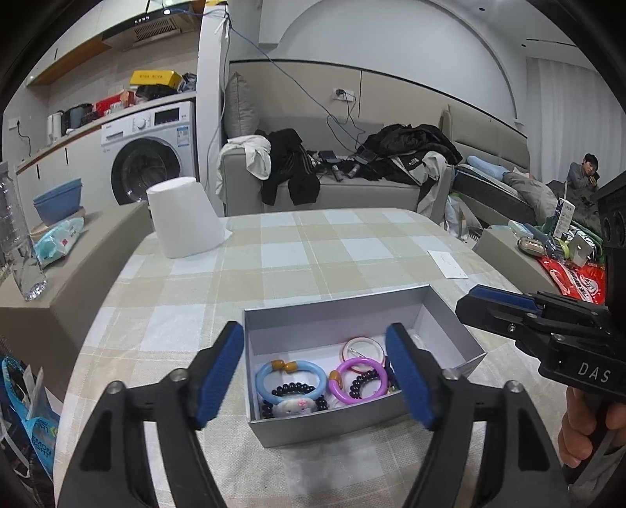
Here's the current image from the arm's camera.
Q1. Tell me how far into the scene the grey open box at (364, 424) sits, measured from the camera. (in centimetres)
A1. About 15.2 cm.

Q2. Tell me how far into the scene the upturned white paper cone at (184, 223) sits, measured from the camera. (in centimetres)
A2. About 34.5 cm.

Q3. Tell me how far into the scene the white washing machine at (151, 156) sits, measured from the camera. (in centimetres)
A3. About 96.2 cm.

Q4. Tell me how far into the scene the spot at pixel (287, 104) sits, measured from the camera. (in centimetres)
A4. About 144.9 cm.

Q5. Tell me how far into the scene the table at (313, 250) sits, measured from the camera. (in centimetres)
A5. About 39.9 cm.

Q6. Tell me how far into the scene the grey sofa at (352, 192) sits, measured from the camera. (in centimetres)
A6. About 117.7 cm.

Q7. Give an estimate of the distance between the grey open box at (364, 424) and the white washing machine at (151, 156). (in centimetres)
A7. About 139.4 cm.

